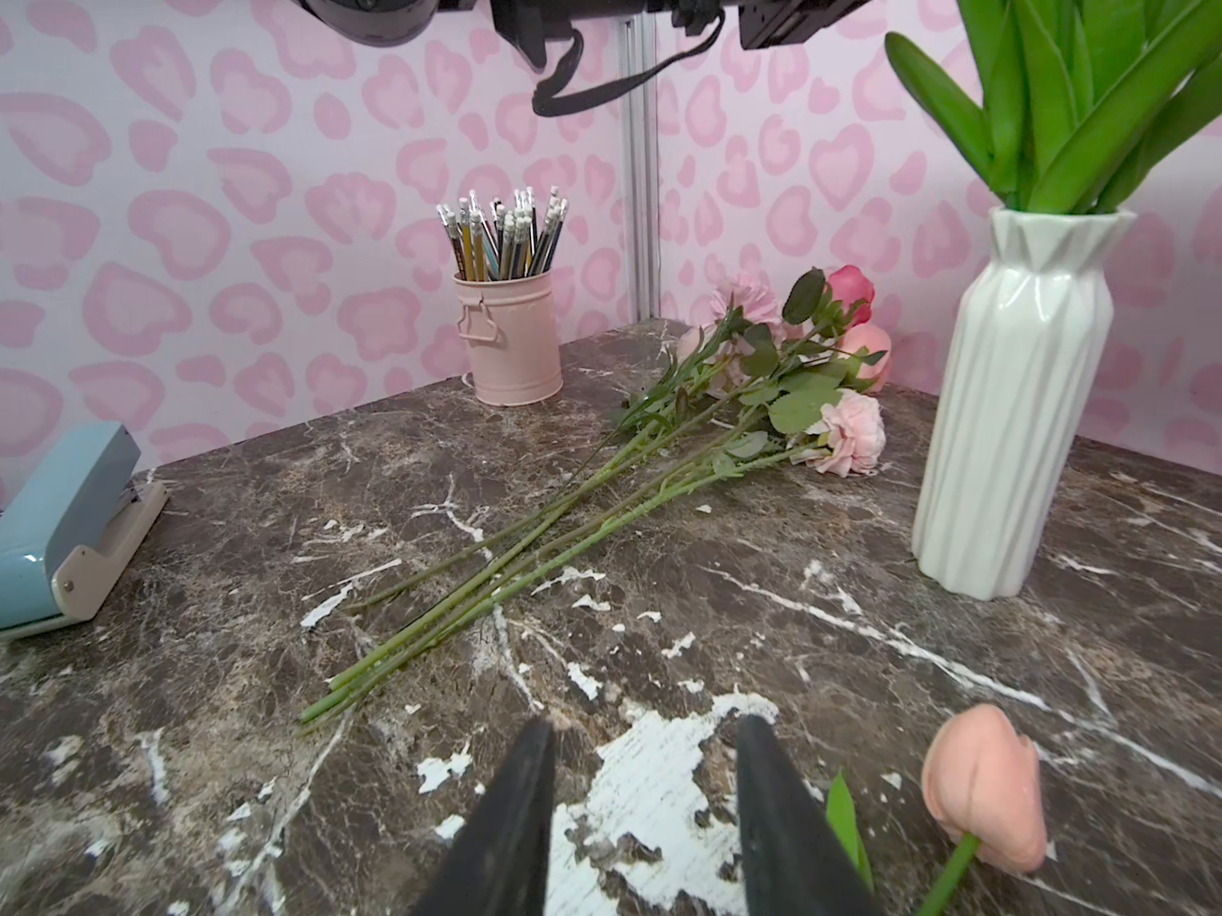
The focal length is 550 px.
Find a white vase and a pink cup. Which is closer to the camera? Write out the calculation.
White vase: at (1035, 311), depth: about 23.4 cm
Pink cup: at (507, 324), depth: about 51.1 cm
Comparison: 23.4 < 51.1
Answer: white vase
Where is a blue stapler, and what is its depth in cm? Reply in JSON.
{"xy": [48, 563], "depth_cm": 29.4}
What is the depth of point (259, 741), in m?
0.245
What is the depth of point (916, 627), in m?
0.282
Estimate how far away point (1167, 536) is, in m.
0.337
